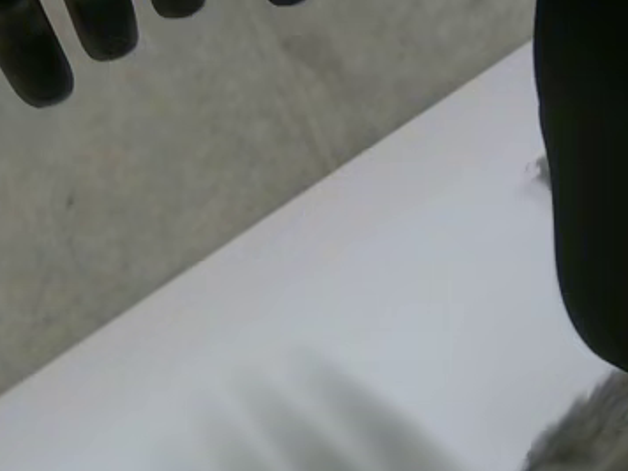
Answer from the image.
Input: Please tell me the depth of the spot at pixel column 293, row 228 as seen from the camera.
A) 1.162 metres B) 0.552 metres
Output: B) 0.552 metres
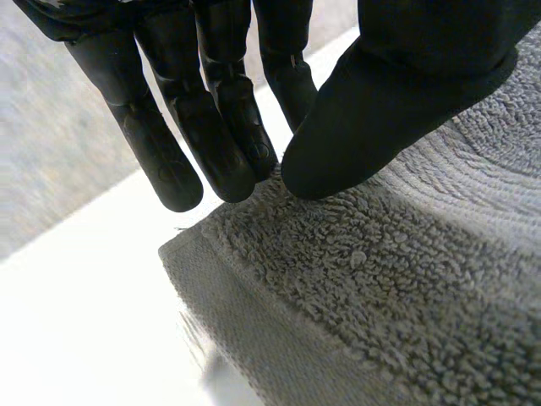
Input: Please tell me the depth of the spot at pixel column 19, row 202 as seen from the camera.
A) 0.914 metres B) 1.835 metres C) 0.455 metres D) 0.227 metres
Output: C) 0.455 metres
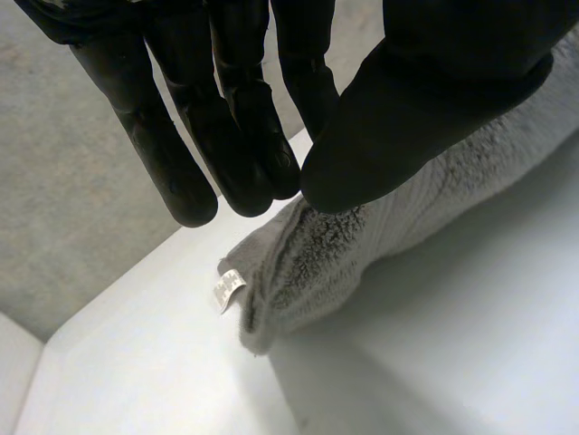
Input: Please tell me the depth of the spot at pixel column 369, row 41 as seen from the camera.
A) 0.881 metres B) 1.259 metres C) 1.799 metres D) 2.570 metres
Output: A) 0.881 metres
